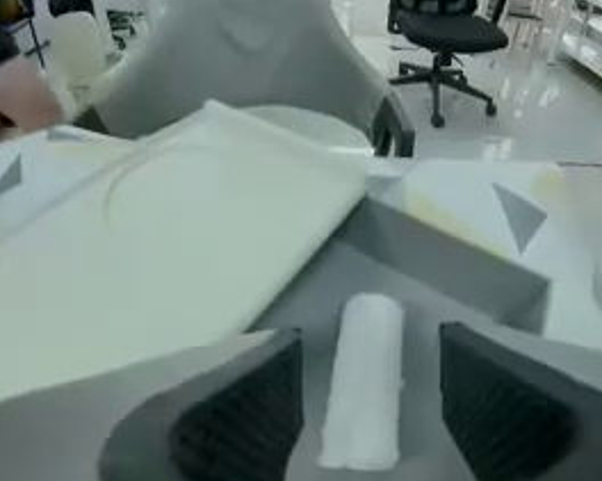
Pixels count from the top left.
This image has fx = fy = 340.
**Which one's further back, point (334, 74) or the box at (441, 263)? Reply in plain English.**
Point (334, 74) is more distant.

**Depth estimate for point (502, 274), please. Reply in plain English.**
Roughly 7.2 inches.

